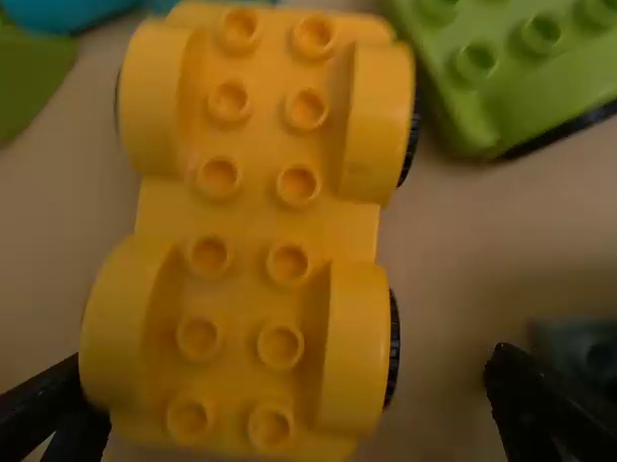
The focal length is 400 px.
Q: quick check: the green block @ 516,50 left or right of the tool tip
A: right
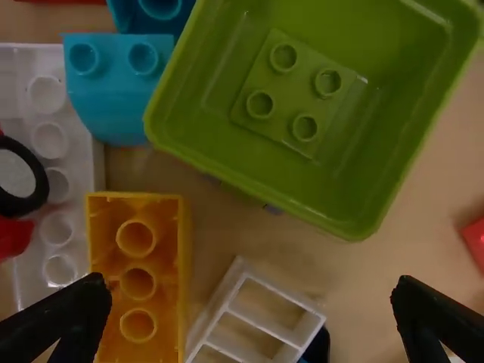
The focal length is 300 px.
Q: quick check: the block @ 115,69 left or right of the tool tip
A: left
